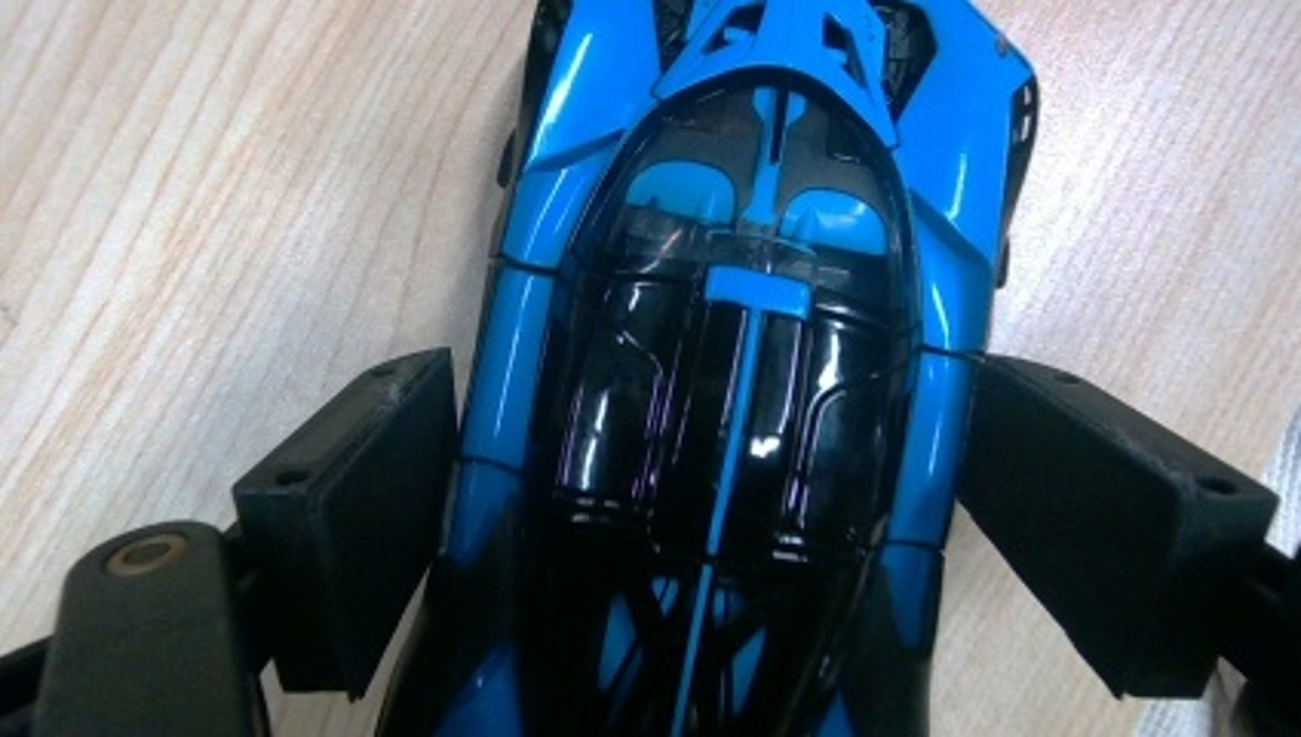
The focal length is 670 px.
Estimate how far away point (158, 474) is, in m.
0.104
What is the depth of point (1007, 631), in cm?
10.6
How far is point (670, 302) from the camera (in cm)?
6.9
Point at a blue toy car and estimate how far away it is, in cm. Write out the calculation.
Pixel: (765, 161)
Edges: (482, 330), (965, 419)
Apparent size = sqrt((965 - 482)^2 + (419 - 330)^2) = 491 px
True size: about 5.7 cm
Depth = focal length * true size / apparent size = 670 * 5.7 / 491 = 7.8 cm
